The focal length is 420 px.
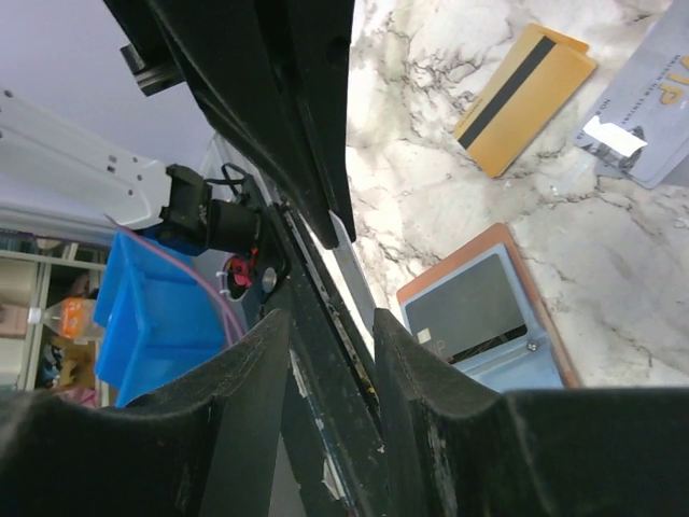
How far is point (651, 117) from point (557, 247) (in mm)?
81

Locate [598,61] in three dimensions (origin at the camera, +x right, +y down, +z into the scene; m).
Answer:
(0.148, -0.117, 0.247)

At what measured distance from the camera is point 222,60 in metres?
0.105

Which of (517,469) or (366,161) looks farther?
(366,161)

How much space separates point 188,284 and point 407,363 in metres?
0.613

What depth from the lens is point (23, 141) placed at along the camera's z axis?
1.045 feet

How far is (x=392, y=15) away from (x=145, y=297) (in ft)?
1.503

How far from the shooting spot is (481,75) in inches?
12.29

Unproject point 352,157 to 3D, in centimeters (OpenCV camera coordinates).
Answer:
(0.5, -10.2, 42.1)

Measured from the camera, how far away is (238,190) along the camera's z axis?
61.5 centimetres

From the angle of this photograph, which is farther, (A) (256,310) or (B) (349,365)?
(A) (256,310)

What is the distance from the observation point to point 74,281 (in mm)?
2408

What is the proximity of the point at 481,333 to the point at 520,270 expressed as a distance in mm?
45

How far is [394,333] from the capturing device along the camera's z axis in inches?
4.45

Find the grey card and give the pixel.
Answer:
(651, 113)

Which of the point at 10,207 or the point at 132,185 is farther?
the point at 10,207

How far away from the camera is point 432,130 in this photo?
343 millimetres

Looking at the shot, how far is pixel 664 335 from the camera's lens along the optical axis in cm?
20.1
